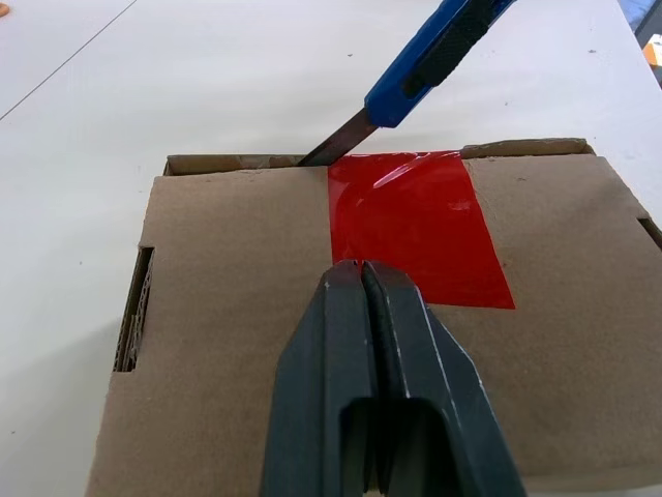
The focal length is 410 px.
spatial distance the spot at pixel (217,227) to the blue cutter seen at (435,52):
7.7 cm
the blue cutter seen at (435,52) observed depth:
11.0 cm
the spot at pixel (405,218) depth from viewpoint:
11.9 cm
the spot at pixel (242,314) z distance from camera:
10.1 cm
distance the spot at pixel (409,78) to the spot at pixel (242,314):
8.1 cm
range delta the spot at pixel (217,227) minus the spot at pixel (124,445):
3.5 cm
